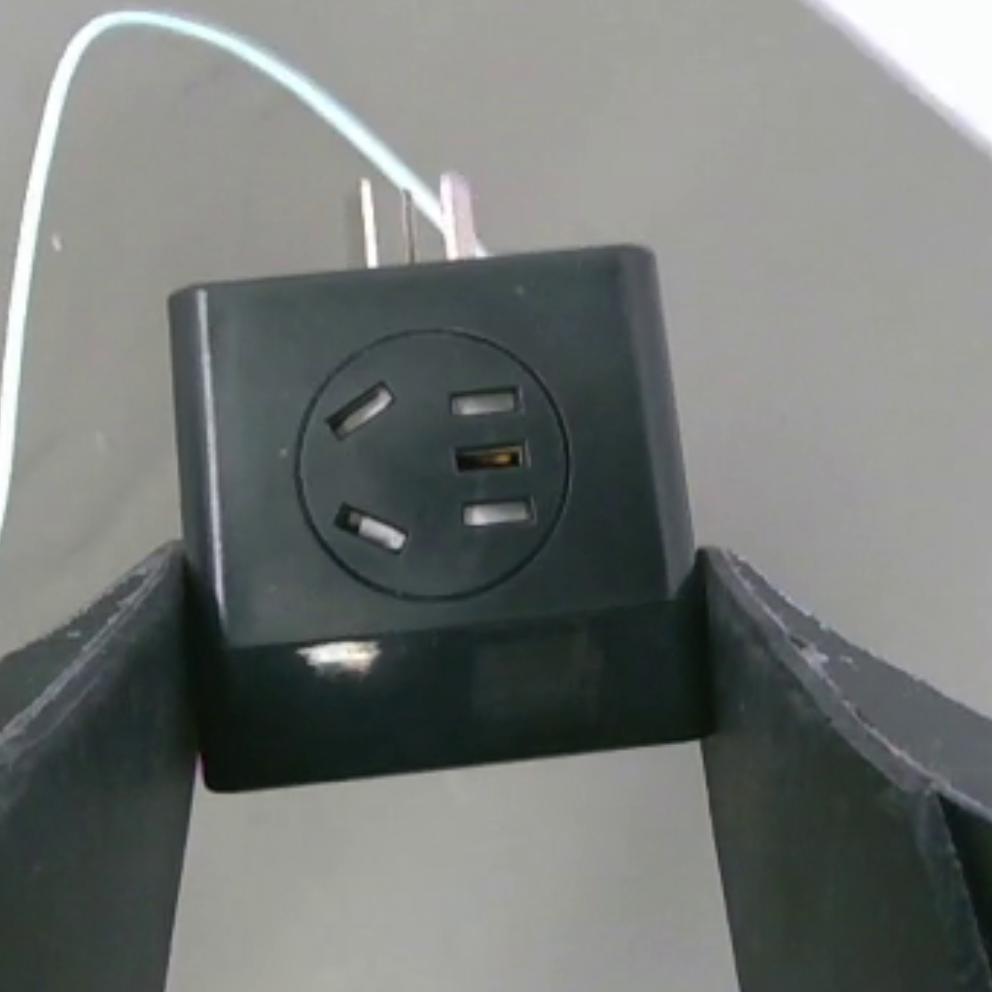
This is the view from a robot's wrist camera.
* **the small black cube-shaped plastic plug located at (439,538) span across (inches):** 2.3
